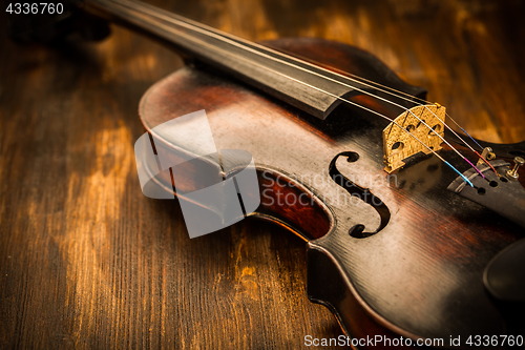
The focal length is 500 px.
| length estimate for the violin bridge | 1.9 inches |
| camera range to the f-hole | 11.6 inches |
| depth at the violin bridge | 11.8 inches |
